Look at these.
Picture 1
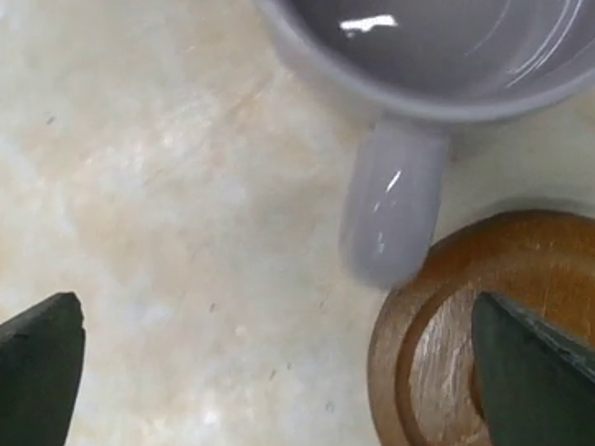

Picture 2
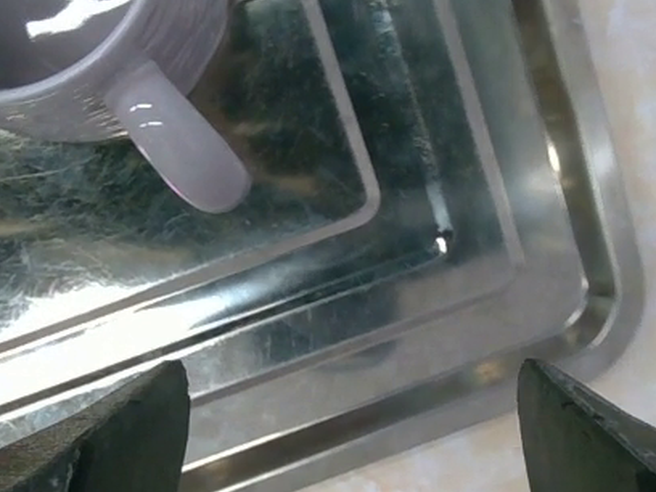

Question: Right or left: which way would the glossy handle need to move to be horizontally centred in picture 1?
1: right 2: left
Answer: 2

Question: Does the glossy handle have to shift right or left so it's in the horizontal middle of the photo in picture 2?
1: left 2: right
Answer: 2

